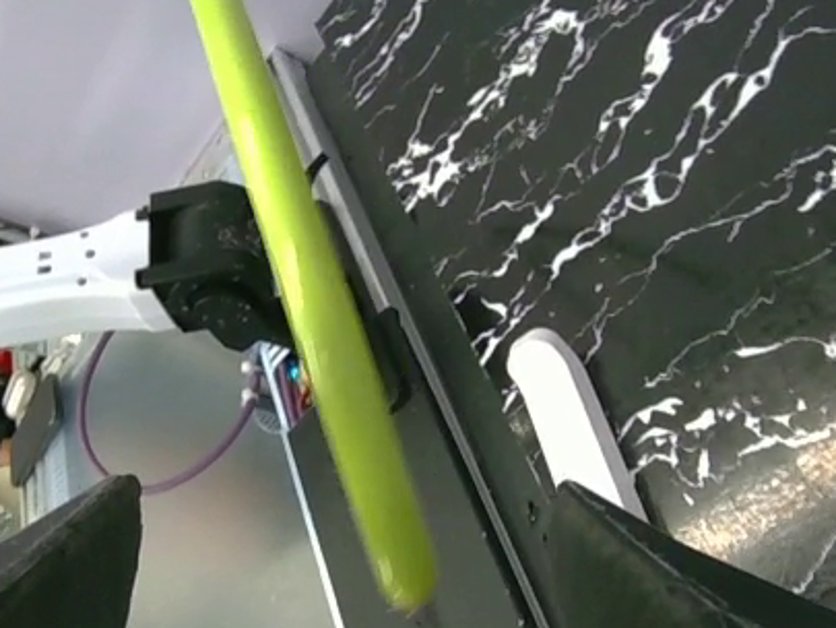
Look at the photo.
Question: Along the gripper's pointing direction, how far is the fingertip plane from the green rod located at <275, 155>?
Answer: 5.8 cm

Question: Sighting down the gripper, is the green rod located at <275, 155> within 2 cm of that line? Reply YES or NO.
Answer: NO

